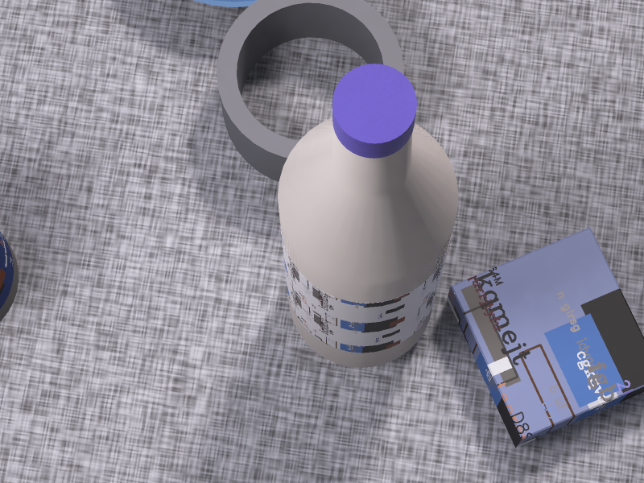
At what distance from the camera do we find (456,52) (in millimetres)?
927

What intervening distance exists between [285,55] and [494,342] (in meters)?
0.200

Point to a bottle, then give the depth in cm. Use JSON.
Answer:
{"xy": [366, 222], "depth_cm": 67.1}

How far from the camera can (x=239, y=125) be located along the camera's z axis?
0.867m

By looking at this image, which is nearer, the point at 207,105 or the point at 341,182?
the point at 341,182

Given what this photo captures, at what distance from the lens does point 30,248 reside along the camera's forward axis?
0.900 metres

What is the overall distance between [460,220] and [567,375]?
0.106m

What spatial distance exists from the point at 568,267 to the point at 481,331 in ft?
0.183

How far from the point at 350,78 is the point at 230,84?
10.84 inches

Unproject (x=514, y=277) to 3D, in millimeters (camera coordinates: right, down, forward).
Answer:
(98, 18, 863)

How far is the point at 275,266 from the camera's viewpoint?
0.897 metres

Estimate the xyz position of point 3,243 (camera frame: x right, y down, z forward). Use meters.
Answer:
(-0.162, 0.001, 0.862)

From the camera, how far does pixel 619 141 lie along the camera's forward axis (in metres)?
0.914

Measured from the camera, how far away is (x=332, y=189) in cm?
66.7

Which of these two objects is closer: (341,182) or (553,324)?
(341,182)

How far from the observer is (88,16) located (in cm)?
93.4

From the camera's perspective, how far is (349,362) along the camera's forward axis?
0.872 meters
